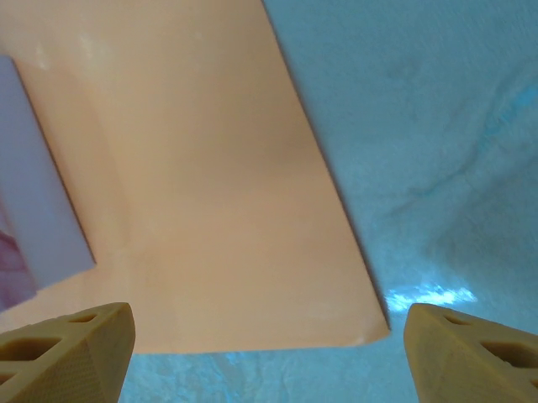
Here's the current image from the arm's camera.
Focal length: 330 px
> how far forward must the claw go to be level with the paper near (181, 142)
8.2 centimeters.
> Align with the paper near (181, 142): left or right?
Left.
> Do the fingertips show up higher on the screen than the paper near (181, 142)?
No.
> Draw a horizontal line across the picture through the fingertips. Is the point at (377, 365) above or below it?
Below.
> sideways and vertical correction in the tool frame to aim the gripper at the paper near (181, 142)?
Left by 4.2 centimeters, up by 2.6 centimeters.
